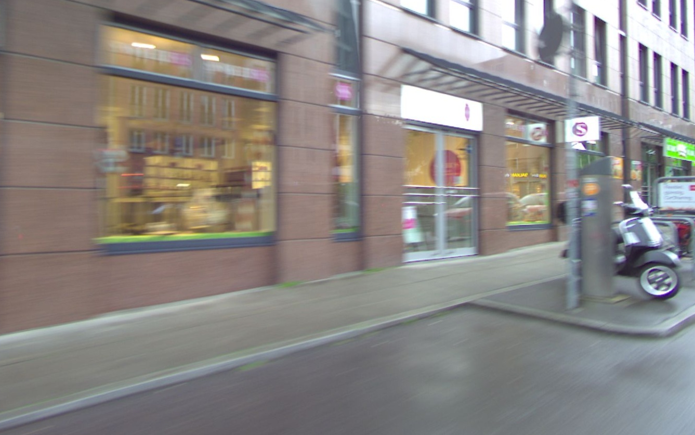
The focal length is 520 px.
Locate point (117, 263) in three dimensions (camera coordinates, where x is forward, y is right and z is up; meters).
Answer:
(5.84, -2.68, -0.52)

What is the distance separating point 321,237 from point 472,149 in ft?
16.0

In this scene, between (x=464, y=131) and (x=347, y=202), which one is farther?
(x=464, y=131)

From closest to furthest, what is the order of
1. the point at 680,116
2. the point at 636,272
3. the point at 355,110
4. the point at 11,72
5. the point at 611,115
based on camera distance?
the point at 11,72
the point at 636,272
the point at 355,110
the point at 611,115
the point at 680,116

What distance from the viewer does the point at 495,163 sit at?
11464 millimetres

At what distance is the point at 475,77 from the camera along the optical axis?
9.72m

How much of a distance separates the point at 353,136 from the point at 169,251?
12.7ft

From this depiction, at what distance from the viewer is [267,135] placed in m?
7.58

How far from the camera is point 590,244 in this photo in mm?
6918

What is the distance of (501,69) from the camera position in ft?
38.5

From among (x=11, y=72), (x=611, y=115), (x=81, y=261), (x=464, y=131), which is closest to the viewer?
(x=11, y=72)

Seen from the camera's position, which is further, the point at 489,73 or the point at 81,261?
the point at 489,73

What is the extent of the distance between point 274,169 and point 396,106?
2.85m

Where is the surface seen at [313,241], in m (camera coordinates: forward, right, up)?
(7.80, -0.52, -0.34)

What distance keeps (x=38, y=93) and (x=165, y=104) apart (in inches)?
270

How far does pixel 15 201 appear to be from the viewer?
4.95m

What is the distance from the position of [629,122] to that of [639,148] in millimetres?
895

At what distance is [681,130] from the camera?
20295mm

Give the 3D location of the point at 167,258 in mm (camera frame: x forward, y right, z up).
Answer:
(6276, -2240, -489)

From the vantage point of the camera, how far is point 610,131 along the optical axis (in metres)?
16.3

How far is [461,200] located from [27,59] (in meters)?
8.91

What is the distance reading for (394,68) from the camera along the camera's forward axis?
9.09m

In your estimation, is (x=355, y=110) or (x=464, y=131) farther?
(x=464, y=131)
